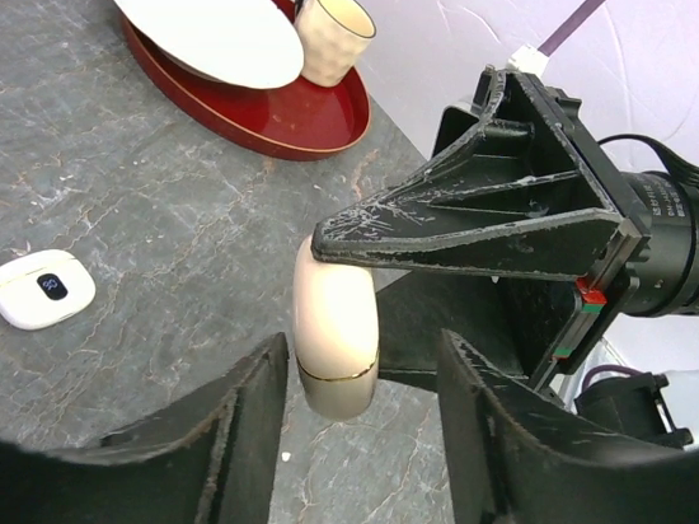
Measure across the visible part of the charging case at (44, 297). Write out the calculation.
Real span: about 4.6 cm
Endpoints: (26, 254), (55, 322)
Span in pixels = sqrt((55 - 26)^2 + (322 - 254)^2) = 74 px
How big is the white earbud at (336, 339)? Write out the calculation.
Real span: about 4.3 cm
Endpoints: (336, 265), (336, 420)
Span in pixels = 420 - 265 = 155 px
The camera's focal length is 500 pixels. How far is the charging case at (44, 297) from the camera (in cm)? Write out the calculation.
Depth = focal length * real span / span in pixels = 500 * 4.6 / 74 = 31.1 cm
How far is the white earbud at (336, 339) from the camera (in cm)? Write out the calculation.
Depth = focal length * real span / span in pixels = 500 * 4.3 / 155 = 13.9 cm
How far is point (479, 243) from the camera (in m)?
0.13
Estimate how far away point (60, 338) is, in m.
0.31
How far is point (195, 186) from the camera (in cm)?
43.6
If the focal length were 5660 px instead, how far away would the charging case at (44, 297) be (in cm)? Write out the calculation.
Depth = focal length * real span / span in pixels = 5660 * 4.6 / 74 = 351.8 cm
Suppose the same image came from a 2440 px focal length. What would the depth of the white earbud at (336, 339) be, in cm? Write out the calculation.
Depth = focal length * real span / span in pixels = 2440 * 4.3 / 155 = 67.7 cm
